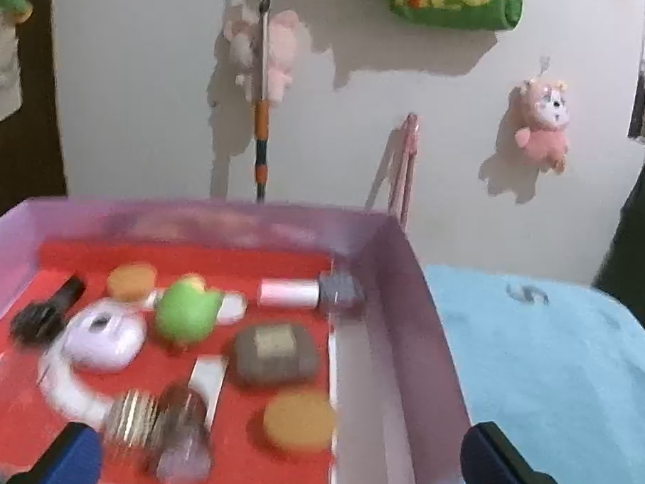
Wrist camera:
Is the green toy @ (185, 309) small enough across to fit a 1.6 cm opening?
No

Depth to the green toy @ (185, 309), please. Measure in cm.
I'd estimate 27.1 cm.

